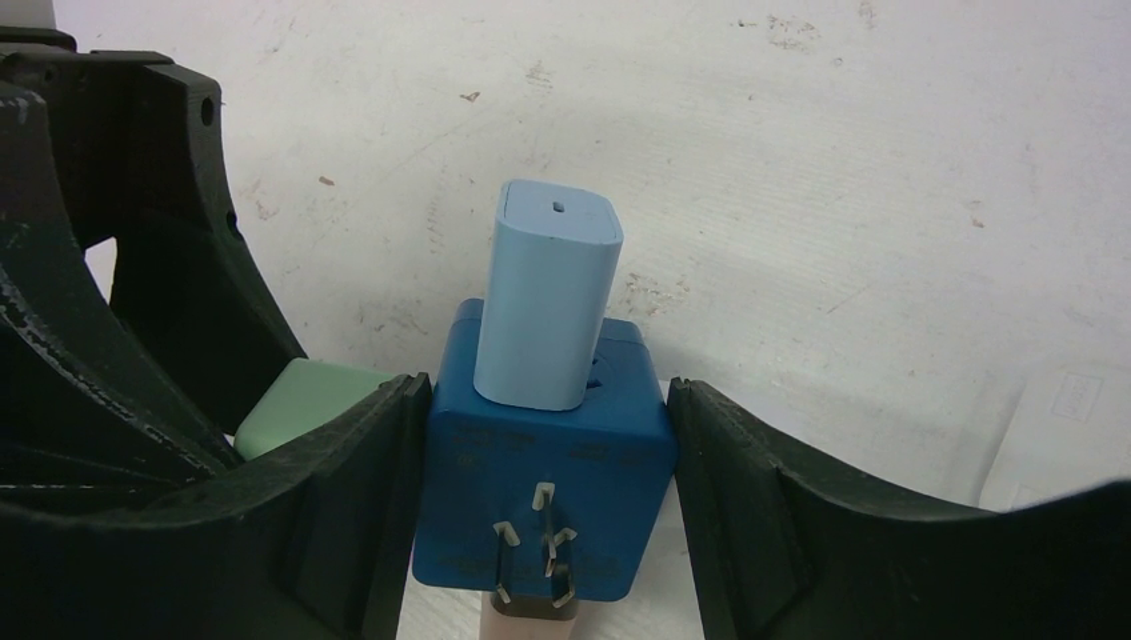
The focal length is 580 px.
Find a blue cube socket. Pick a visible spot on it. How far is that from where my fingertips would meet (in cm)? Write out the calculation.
Where the fingertips would meet: pixel (549, 390), depth ≈ 14.9 cm
Blue cube socket: pixel (547, 480), depth ≈ 13.5 cm
Ahead = object depth − fingertip depth = 13.5 − 14.9 = -1.4 cm
Right of the fingertips ≈ 0.0 cm
Down from the fingertips ≈ 1.9 cm
Straight-line distance = √(ahead² + right² + down²) = √((-1.4)² + 0.0² + 1.9²) = 2.4 cm
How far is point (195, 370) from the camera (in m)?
0.173
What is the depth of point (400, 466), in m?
0.119
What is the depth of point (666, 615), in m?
0.200
